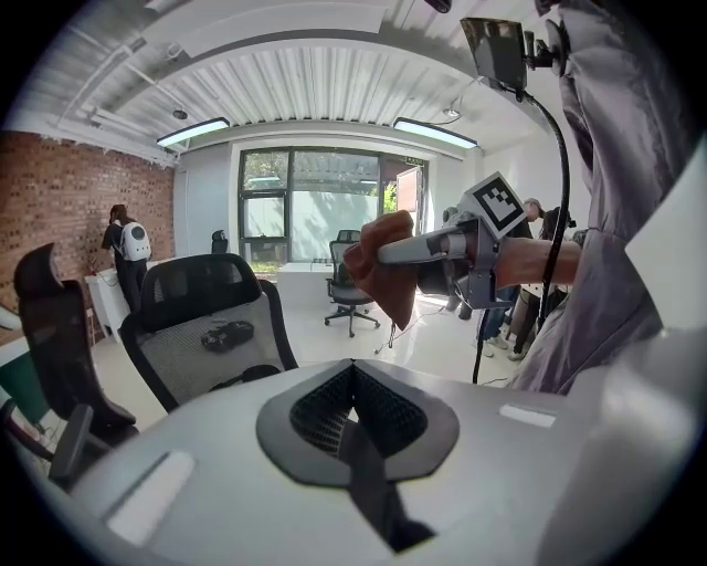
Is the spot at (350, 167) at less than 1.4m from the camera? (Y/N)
N

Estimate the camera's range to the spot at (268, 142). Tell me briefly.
Roughly 2.07m.

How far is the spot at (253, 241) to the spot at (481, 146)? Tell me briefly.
About 4.37m.

